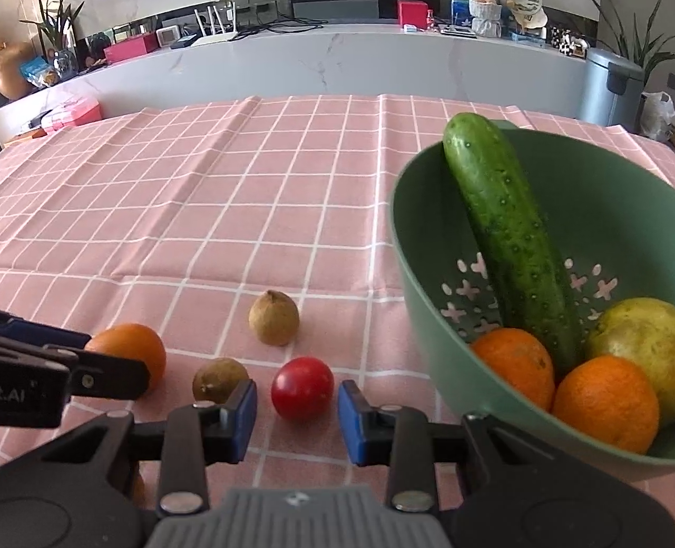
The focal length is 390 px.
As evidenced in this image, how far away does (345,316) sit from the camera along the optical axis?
21.4cm

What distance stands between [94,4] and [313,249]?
2.23 metres

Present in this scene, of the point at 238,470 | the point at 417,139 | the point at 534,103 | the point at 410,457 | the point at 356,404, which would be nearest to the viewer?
the point at 410,457

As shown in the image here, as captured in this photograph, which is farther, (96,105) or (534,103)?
(96,105)

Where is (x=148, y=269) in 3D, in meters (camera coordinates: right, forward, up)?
(-0.128, 0.247, 0.004)

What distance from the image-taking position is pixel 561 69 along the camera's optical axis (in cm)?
129.3

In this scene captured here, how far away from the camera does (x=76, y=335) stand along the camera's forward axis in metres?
0.17

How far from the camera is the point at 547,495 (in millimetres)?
52

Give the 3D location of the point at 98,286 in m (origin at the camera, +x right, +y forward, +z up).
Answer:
(-0.166, 0.239, -0.007)

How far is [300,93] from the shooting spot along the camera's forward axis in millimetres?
1558

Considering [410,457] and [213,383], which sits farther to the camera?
[213,383]

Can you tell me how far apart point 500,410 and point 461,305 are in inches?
4.85

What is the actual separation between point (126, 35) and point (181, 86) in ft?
1.96

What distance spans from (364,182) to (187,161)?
180 mm

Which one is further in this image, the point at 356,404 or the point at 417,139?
the point at 417,139

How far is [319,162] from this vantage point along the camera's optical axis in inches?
13.43

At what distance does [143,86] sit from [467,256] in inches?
73.49

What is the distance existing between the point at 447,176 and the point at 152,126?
0.43 m

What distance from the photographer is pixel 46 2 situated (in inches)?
50.93

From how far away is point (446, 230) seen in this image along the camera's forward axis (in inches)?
8.10

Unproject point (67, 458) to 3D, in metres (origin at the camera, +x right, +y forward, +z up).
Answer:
(-0.055, 0.060, -0.037)

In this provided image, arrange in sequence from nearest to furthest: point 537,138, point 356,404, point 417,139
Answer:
point 356,404
point 537,138
point 417,139

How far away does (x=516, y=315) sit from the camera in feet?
0.52
